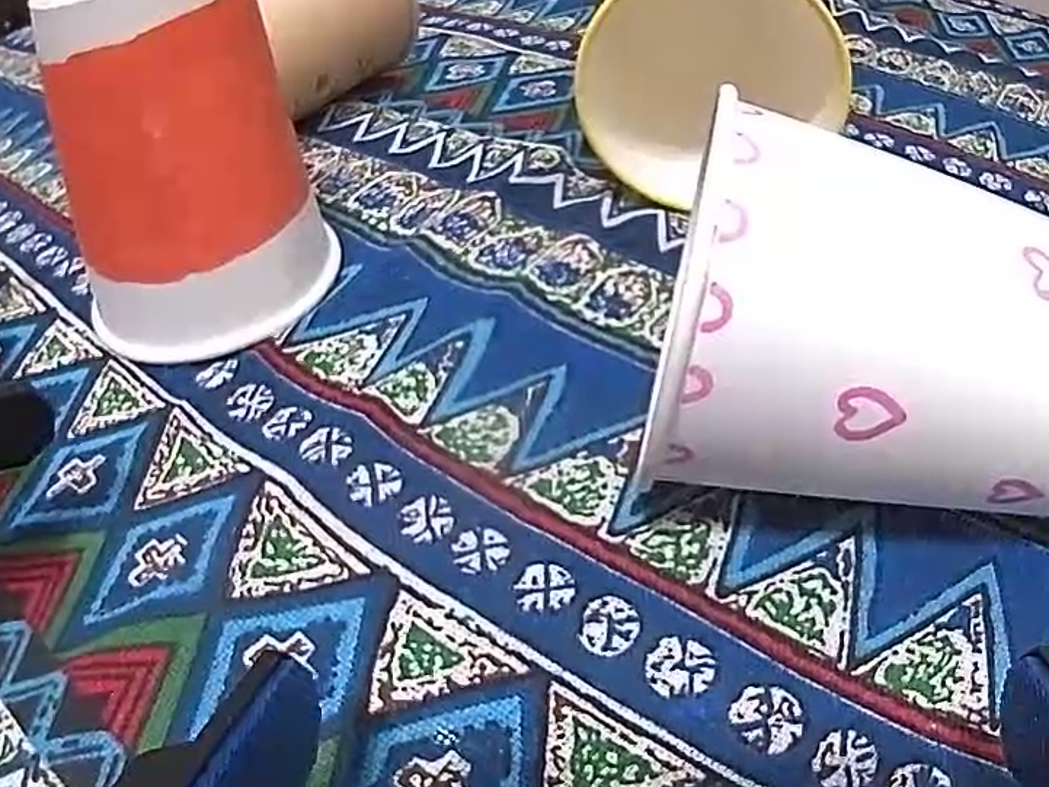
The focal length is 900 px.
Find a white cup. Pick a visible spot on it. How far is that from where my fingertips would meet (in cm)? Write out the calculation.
Where the fingertips would meet: pixel (653, 659), depth ≈ 12.9 cm
White cup: pixel (880, 329), depth ≈ 13.0 cm
Ahead = object depth − fingertip depth = 13.0 − 12.9 = 0.1 cm
Right of the fingertips ≈ 3.4 cm
Down from the fingertips ≈ -4.9 cm
Total distance = √(ahead² + right² + down²) = √(0.1² + 3.4² + (-4.9)²) = 6.0 cm
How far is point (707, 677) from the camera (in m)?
0.145
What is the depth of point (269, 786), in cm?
9.5
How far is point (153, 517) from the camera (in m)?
0.164
